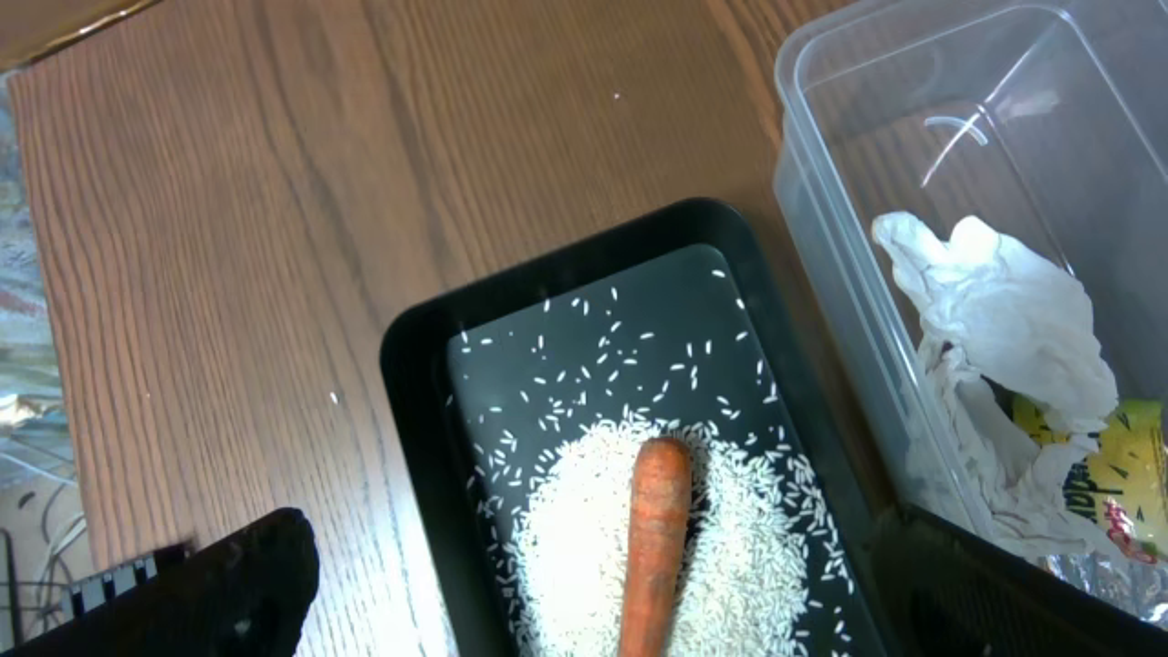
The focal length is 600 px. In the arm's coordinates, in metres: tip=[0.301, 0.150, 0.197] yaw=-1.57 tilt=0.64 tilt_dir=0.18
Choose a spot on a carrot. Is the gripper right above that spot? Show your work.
Carrot: at (663, 480)
Where the gripper would land: (635, 470)
Gap right in the image ~ 0.013 m
Gap up in the image ~ -0.005 m
Image right, in the arm's axes = (cos(yaw), sin(yaw)) = (cos(-1.57), sin(-1.57)) = (0.001, -1.000)
Image up, in the arm's axes = (-sin(yaw), cos(yaw)) = (1.000, 0.001)
Move = gap right * image right + gap up * image up = 0.013 * (0.001, -1.000) + (-0.005) * (1.000, 0.001) = (-0.005, -0.013) m
Target = tip + move = (0.301, 0.150) + (-0.005, -0.013) = (0.296, 0.137) m
Length of the move = sqrt((-0.005)**2 + (-0.013)**2) = 0.014 m
Lined up (within 0.02 m)? 0.014 < 0.02, so yes
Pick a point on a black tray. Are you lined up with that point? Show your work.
Black tray: at (457, 376)
Where the gripper would land: (635, 470)
Gap right in the image ~ -0.097 m
Gap up in the image ~ 0.045 m
Image right, in the arm's axes = (cos(yaw), sin(yaw)) = (cos(-1.57), sin(-1.57)) = (0.001, -1.000)
Image up, in the arm's axes = (-sin(yaw), cos(yaw)) = (1.000, 0.001)
Move = gap right * image right + gap up * image up = -0.097 * (0.001, -1.000) + 0.045 * (1.000, 0.001) = (0.045, 0.097) m
Target = tip + move = (0.301, 0.150) + (0.045, 0.097) = (0.346, 0.247) m
Length of the move = sqrt(0.045**2 + 0.097**2) = 0.107 m
Lined up (within 0.02 m)? 0.107 >= 0.02, so no
